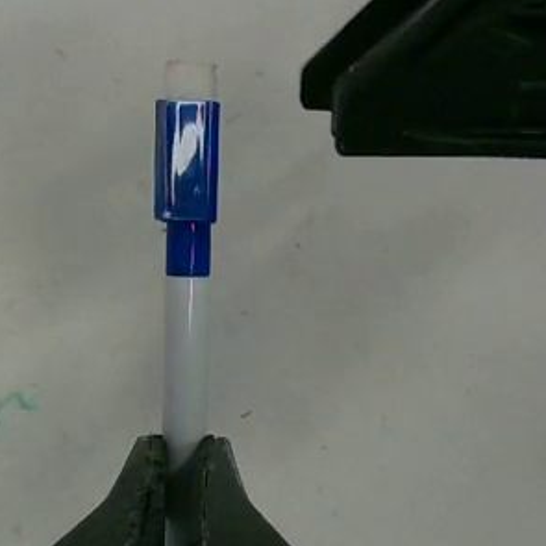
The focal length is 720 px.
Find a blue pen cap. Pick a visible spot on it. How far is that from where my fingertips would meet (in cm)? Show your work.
Where the fingertips would meet: pixel (197, 449), depth ≈ 14.8 cm
Blue pen cap: pixel (186, 121), depth ≈ 13.3 cm
Ahead = object depth - fingertip depth = 13.3 - 14.8 = -1.5 cm
Right of the fingertips ≈ -0.1 cm
Down from the fingertips ≈ -6.3 cm
Distance = sqrt(ahead^2 + right^2 + down^2) = sqrt((-1.5)^2 + (-0.1)^2 + (-6.3)^2) = 6.5 cm
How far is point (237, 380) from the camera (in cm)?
30.0
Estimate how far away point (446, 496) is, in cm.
33.9
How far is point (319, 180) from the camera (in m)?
0.350
